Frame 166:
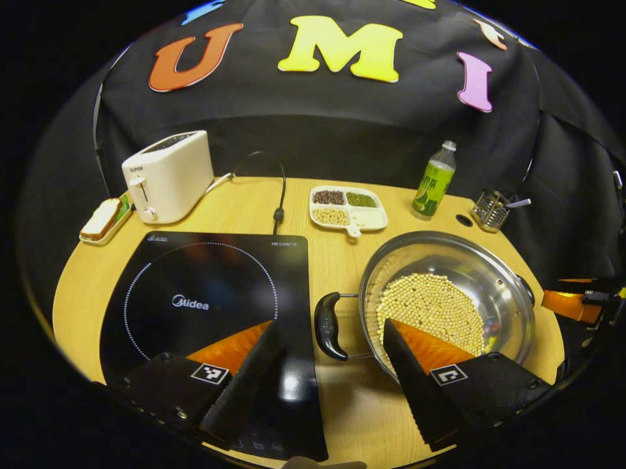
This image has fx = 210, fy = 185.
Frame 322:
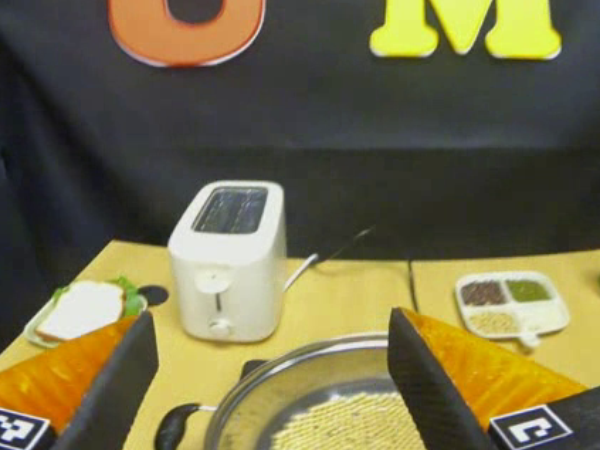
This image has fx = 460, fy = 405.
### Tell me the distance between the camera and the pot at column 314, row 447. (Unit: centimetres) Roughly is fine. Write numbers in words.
thirty-seven centimetres

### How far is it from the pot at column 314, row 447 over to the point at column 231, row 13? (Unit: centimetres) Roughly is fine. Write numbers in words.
sixty-eight centimetres

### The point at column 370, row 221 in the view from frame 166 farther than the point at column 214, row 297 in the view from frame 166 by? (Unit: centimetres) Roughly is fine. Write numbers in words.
twenty centimetres

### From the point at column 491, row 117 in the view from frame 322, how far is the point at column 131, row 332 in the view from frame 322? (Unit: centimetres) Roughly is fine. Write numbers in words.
seventy-three centimetres

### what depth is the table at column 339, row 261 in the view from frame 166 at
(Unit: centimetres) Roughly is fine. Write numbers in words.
thirty-three centimetres

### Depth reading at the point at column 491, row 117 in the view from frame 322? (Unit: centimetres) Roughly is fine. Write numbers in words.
seventy-one centimetres

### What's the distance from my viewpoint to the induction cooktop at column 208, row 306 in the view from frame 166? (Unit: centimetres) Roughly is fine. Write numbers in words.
nineteen centimetres

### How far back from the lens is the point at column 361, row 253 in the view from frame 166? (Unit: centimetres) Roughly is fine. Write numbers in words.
thirty-four centimetres

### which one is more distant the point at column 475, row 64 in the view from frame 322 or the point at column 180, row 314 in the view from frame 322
the point at column 475, row 64 in the view from frame 322

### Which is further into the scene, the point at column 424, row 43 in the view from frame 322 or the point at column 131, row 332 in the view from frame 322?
the point at column 424, row 43 in the view from frame 322

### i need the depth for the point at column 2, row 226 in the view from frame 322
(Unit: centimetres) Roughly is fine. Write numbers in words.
seventy-six centimetres

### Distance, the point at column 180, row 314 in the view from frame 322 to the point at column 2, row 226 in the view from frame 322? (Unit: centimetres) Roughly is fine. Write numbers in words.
forty-eight centimetres

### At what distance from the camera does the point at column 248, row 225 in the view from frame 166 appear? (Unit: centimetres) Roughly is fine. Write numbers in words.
thirty-eight centimetres

